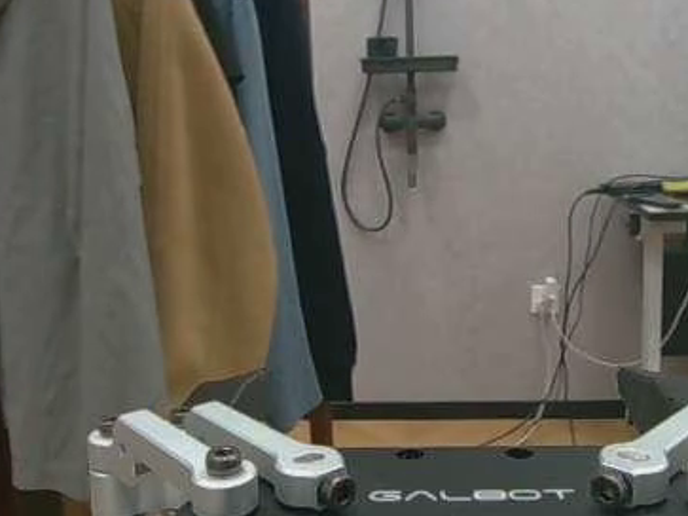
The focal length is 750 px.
From the camera's viewpoint, the closer of the garment at pixel x=307, y=145 and the point at x=541, y=107 is the garment at pixel x=307, y=145.
The camera's distance to the point at x=486, y=384 comes out to 2.33 meters.
Out of the point at x=88, y=380 and the point at x=400, y=350, closest to the camera is the point at x=88, y=380.
The point at x=298, y=243 is at a depth of 1.06 meters.
